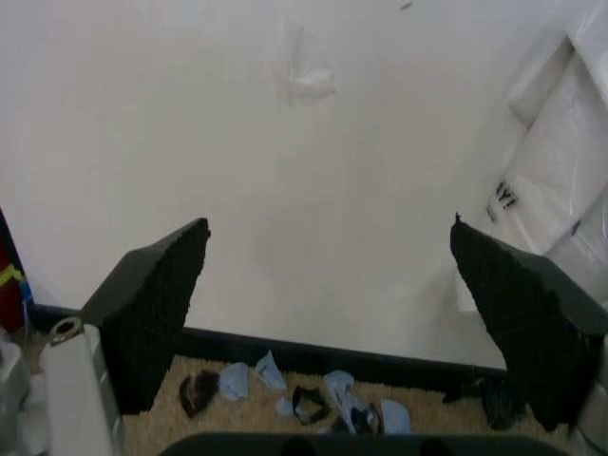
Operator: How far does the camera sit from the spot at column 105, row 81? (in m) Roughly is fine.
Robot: 0.37 m.
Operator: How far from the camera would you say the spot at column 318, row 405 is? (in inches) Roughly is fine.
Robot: 20 in.
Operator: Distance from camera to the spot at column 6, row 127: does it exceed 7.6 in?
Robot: Yep.
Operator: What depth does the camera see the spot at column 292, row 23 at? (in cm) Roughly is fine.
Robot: 34 cm.
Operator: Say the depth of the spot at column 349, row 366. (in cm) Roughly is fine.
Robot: 53 cm.
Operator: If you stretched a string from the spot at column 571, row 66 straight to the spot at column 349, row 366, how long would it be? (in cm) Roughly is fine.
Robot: 42 cm.
